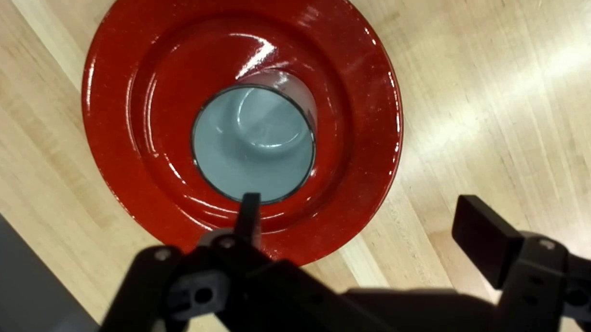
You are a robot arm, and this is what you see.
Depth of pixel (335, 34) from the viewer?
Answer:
Maybe 9.9 in.
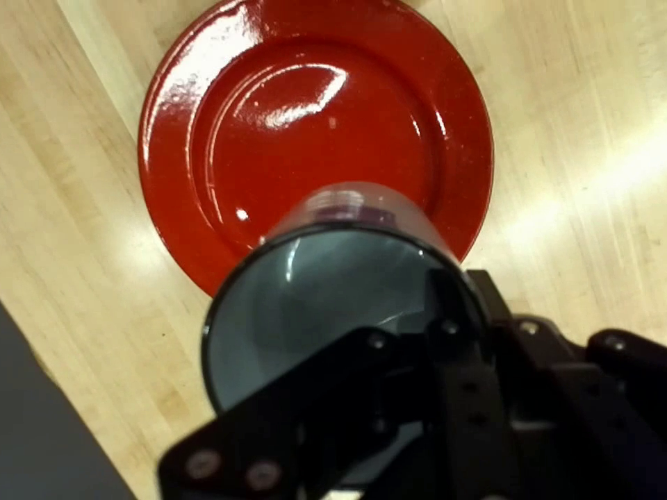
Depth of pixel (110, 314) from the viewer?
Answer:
Maybe 17.8 in.
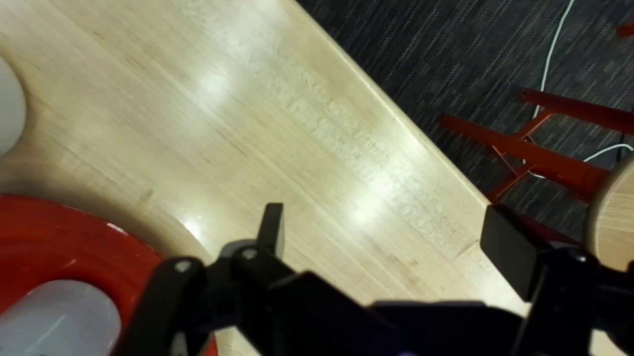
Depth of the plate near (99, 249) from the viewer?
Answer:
Maybe 9.7 in.
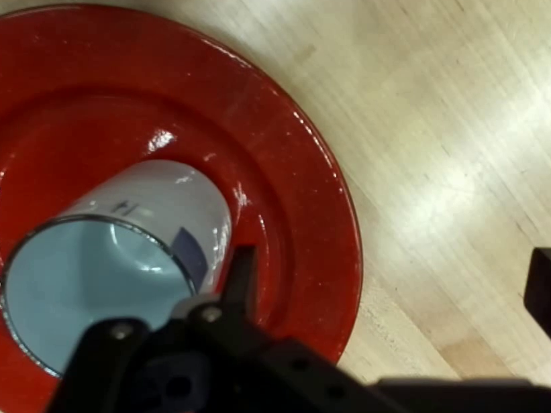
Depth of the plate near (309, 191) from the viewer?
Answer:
Maybe 9.5 in.
